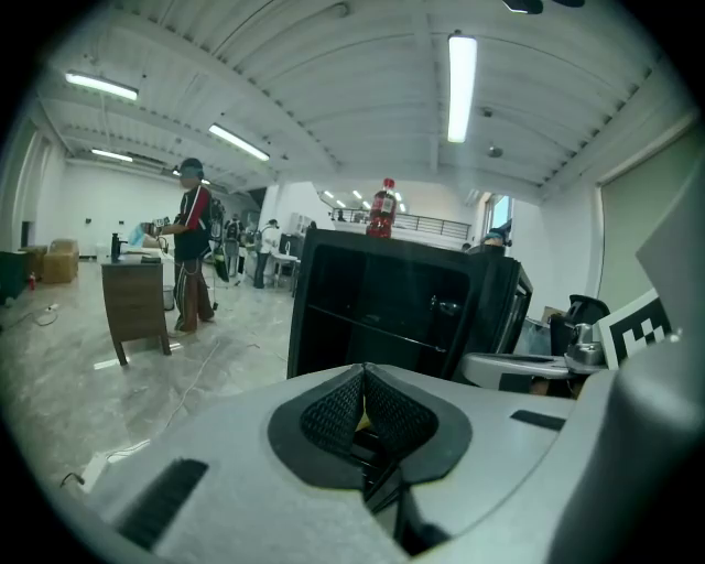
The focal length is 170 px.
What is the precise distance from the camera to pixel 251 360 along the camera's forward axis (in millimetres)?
1190

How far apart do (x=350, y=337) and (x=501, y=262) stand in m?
0.570

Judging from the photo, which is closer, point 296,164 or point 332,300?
point 332,300

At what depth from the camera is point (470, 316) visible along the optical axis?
9.26 inches

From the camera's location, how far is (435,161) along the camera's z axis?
6.454 feet

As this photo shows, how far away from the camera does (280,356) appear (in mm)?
1374

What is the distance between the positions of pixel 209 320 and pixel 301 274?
2012 millimetres

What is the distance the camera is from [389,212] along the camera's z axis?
0.348m

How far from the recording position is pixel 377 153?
7.878 feet

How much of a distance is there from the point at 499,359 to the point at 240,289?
3600 millimetres

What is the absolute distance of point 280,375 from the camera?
1147 millimetres

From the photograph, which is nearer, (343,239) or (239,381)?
(343,239)

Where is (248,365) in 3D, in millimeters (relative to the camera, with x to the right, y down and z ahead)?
(-885, 675, 1129)

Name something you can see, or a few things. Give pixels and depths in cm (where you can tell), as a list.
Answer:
- red bottle (382, 209): 34.7 cm
- fridge (387, 296)
- person (193, 259)
- wooden cabinet (137, 308)

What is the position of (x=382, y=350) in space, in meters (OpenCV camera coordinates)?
(0.095, 0.261, 0.601)

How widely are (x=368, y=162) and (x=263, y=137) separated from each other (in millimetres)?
1940

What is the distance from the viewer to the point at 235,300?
227.7 centimetres

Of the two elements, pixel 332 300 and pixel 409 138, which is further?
pixel 409 138
